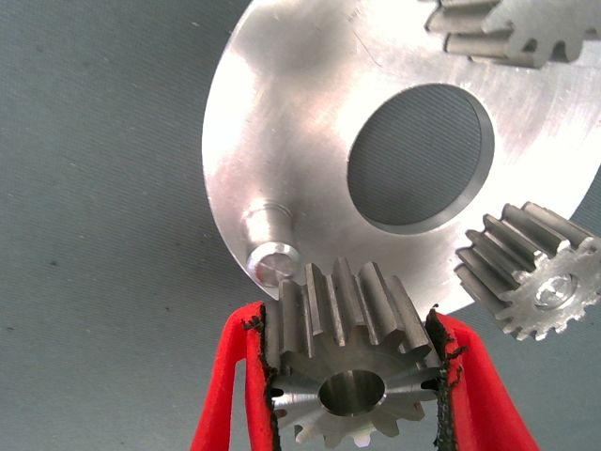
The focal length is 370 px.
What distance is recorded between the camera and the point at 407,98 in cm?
11.4

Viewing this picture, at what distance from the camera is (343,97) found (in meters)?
0.106

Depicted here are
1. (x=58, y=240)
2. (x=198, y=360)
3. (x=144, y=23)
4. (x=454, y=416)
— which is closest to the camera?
(x=454, y=416)

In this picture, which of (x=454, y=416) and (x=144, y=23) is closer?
(x=454, y=416)

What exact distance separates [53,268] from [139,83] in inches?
2.74

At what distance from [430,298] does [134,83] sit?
5.06 inches

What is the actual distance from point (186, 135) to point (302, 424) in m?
0.085

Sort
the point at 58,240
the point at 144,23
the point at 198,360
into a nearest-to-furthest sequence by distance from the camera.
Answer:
the point at 144,23 → the point at 58,240 → the point at 198,360

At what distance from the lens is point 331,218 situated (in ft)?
0.408

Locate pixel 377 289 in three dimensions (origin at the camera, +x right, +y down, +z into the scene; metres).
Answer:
(0.016, 0.014, 0.084)

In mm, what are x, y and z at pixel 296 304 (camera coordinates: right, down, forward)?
(-2, 17, 86)

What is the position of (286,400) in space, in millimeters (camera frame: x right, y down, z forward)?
(-4, 38, 82)

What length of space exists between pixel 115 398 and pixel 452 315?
153mm

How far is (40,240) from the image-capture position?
0.383 ft

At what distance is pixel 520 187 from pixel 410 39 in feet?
0.226

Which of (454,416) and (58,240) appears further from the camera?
(58,240)

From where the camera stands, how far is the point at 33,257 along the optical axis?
0.119 m

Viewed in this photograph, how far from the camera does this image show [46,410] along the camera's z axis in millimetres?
152

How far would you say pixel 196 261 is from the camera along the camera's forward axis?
0.130m

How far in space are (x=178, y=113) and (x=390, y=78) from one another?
0.203 ft

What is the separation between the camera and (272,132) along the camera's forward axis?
4.21 inches

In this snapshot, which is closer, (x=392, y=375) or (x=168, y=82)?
(x=392, y=375)

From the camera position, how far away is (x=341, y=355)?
0.077 meters
